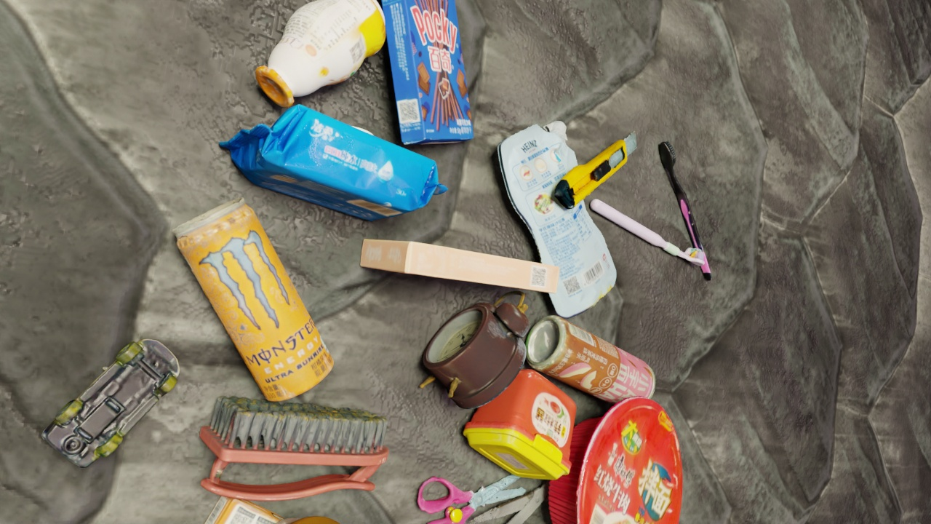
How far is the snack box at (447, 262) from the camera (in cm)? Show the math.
Opposite edges: (361, 251), (559, 277)
Actual size parallel to the image plane ≈ 17.4 cm
Size in the image = √((559 − 361)² + (277 − 251)²) = 200 px
Focal length ≈ 670 px
Distance from the camera = focal length × actual size ÷ size in the image = 670 × 17.4 ÷ 200 = 58.3 cm
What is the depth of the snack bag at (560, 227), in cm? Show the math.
Opposite edges: (524, 129), (589, 308)
Actual size parallel to the image plane ≈ 19.3 cm
Size in the image = √((589 − 524)² + (308 − 129)²) = 190 px
Distance from the camera = focal length × actual size ÷ size in the image = 670 × 19.3 ÷ 190 = 68.1 cm
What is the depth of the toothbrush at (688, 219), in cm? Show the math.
Opposite edges: (663, 141), (704, 278)
Actual size parallel to the image plane ≈ 17.4 cm
Size in the image = √((704 − 663)² + (278 − 141)²) = 143 px
Distance from the camera = focal length × actual size ÷ size in the image = 670 × 17.4 ÷ 143 = 81.5 cm
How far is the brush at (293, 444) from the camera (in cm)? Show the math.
Opposite edges: (200, 437), (388, 455)
Actual size parallel to the image plane ≈ 14.6 cm
Size in the image = √((388 − 200)² + (455 − 437)²) = 189 px
Distance from the camera = focal length × actual size ÷ size in the image = 670 × 14.6 ÷ 189 = 51.8 cm
